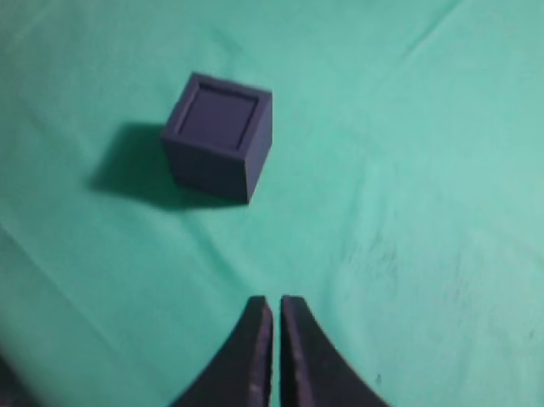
Query: Could you tell me how far apart the block seen at <216, 117> and the point at <319, 41> really are? A rough figure will do.
Result: About 8 in.
Query: Measure the straight-line distance from the point at <211, 1> to the point at <543, 218>. A rough figure will do.
Result: About 18 in.
